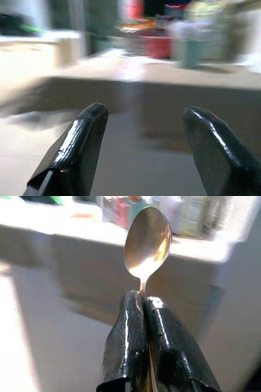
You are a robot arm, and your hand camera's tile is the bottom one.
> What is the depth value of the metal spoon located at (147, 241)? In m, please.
0.126 m
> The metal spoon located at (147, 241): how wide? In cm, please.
3.5 cm
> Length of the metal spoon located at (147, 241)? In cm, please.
5.5 cm
